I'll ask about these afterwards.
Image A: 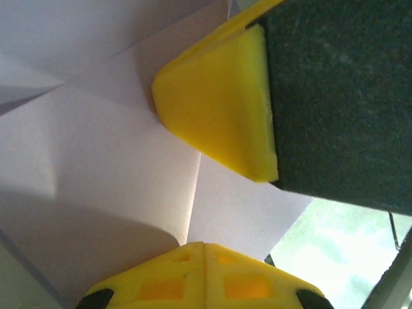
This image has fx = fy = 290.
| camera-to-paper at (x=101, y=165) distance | 79 mm |
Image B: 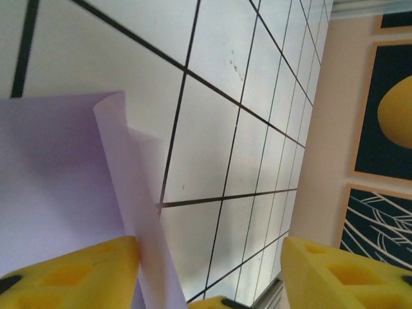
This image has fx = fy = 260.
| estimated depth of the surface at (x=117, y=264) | 73 mm |
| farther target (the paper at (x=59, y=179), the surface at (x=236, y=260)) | The surface at (x=236, y=260) |
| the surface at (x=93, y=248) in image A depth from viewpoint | 80 mm |
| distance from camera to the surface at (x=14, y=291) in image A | 70 mm |
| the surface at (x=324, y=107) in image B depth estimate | 644 mm |
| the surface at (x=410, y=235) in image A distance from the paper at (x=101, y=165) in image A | 230 mm |
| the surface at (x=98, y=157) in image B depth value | 135 mm |
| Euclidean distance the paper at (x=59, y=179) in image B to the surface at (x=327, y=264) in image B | 115 mm |
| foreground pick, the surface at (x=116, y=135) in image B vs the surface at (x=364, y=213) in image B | The surface at (x=116, y=135) in image B |
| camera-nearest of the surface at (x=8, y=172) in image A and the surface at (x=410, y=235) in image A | The surface at (x=8, y=172) in image A |
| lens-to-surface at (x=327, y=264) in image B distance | 69 mm |
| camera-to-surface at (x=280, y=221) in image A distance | 126 mm |
